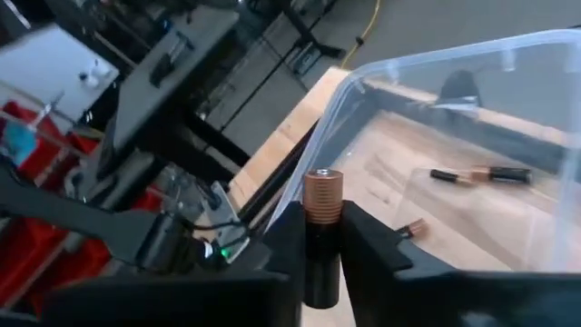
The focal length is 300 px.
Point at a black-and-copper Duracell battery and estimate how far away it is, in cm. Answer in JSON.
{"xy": [323, 180], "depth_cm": 9.8}
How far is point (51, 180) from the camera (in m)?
1.739
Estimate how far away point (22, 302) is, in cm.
201.7
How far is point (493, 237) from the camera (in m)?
0.274
